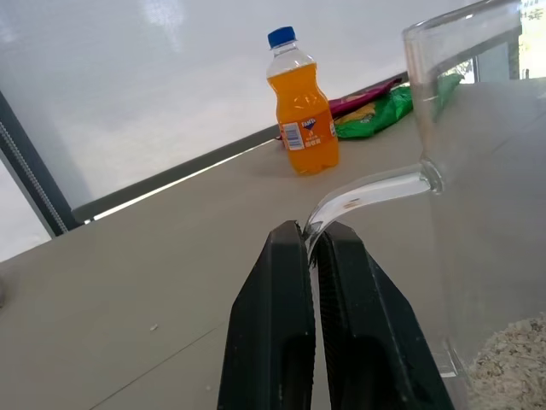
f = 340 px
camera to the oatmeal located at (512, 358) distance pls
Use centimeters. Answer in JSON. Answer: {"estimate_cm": 11.6}
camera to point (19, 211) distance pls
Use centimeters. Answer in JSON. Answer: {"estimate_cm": 60.8}
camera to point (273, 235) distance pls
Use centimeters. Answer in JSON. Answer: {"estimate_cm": 8.2}
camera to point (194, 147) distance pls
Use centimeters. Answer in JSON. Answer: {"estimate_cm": 70.4}
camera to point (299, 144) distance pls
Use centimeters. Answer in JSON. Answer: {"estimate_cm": 38.5}
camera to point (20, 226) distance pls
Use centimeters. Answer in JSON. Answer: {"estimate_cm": 61.0}
